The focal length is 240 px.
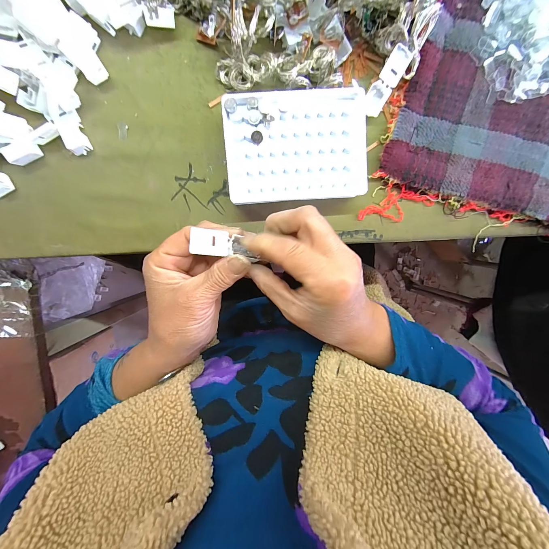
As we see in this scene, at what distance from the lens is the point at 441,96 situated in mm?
234

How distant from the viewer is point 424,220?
0.263m

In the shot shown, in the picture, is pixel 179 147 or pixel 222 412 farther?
pixel 179 147

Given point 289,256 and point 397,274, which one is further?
point 397,274

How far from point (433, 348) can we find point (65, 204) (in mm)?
396

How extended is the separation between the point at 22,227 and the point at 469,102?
18.30 inches

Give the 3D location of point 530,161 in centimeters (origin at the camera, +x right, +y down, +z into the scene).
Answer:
(25.8, -11.4, 24.4)

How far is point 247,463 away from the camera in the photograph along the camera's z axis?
178 mm

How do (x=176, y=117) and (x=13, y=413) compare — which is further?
(x=13, y=413)

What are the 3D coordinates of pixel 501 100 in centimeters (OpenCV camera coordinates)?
(22.4, -17.2, 23.9)

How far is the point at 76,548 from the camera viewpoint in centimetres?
14.9

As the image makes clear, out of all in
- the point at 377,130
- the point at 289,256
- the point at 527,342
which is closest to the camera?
the point at 289,256

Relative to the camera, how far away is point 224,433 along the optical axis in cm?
19.6

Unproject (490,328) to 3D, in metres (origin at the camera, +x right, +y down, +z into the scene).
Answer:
(0.574, 0.143, 0.643)

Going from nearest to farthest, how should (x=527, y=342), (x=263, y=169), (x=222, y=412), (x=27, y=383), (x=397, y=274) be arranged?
1. (x=222, y=412)
2. (x=263, y=169)
3. (x=27, y=383)
4. (x=527, y=342)
5. (x=397, y=274)

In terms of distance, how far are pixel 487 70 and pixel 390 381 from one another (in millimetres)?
306

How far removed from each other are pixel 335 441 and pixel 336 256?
129mm

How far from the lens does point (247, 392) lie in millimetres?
216

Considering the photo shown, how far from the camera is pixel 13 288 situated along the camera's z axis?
0.295m

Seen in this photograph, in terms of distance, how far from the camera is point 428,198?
25.8 centimetres

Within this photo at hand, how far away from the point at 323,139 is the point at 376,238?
0.115m

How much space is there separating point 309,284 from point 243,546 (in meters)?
0.157

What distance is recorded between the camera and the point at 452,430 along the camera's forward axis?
0.155 meters
